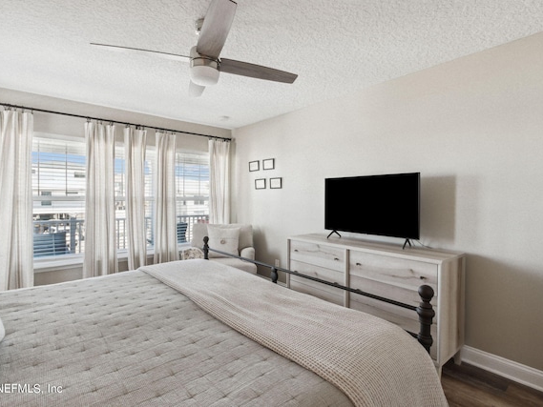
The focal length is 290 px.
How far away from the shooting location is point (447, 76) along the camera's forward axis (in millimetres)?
2557

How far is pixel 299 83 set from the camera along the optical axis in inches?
119

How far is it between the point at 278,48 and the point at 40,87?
2.68 metres

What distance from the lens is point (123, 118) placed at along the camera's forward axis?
3.89 metres

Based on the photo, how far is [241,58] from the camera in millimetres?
2458

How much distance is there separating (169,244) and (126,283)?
2.06m

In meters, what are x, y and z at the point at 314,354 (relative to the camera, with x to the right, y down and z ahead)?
(0.17, 0.60, 1.16)

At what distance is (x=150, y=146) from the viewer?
4.11 metres

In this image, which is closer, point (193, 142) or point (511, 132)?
point (511, 132)

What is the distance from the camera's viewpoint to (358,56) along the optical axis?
2.45 metres

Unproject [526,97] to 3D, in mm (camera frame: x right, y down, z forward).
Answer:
(1864, -777, 2196)

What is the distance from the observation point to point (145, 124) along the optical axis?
409 centimetres

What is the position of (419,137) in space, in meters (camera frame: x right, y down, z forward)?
(1.37, -0.61, 2.75)

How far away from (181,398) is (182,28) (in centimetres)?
218

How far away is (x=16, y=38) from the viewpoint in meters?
2.11

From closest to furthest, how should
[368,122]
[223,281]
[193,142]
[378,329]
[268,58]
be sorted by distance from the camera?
[378,329] → [223,281] → [268,58] → [368,122] → [193,142]

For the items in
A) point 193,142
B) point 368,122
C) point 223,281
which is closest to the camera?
point 223,281

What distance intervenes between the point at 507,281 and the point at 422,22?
1994 millimetres

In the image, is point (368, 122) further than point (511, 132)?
Yes

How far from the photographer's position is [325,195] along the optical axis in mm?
3311

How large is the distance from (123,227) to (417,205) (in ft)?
11.8

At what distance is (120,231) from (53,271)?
34.4 inches

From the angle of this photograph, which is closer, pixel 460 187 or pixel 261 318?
pixel 261 318
